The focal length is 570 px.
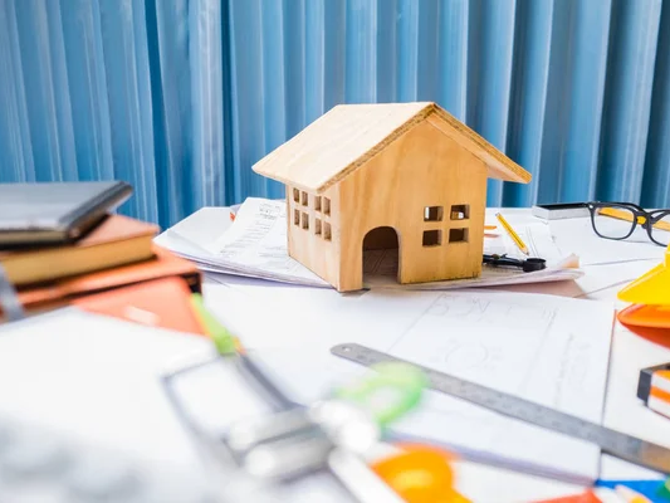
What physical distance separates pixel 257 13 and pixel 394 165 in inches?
34.8

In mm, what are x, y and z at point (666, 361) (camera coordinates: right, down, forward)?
(271, 90, 464)

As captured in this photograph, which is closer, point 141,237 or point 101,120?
point 141,237

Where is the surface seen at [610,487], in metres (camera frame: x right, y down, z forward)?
(0.15, 0.13, 0.30)

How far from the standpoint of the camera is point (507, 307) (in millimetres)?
589

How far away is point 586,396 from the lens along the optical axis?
1.32 feet

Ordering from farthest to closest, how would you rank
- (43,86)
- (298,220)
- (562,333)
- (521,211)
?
(43,86) > (521,211) > (298,220) > (562,333)

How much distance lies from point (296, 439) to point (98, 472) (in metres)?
0.08

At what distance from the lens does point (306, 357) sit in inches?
17.2

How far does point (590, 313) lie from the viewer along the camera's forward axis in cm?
57

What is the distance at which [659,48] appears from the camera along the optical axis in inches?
57.3

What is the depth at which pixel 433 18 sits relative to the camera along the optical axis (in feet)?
4.57

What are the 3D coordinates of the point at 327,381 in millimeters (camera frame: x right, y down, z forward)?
(-5, 90, 394)

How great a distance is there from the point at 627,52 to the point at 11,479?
1615mm

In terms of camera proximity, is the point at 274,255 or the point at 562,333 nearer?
the point at 562,333

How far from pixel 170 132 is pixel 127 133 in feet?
0.33

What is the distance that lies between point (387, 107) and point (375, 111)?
0.9 inches

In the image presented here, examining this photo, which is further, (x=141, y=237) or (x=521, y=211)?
(x=521, y=211)

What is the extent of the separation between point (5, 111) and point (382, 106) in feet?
3.41

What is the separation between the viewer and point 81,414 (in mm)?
254

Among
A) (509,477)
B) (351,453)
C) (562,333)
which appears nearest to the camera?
(351,453)

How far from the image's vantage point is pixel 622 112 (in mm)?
1478

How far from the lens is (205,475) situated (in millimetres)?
222
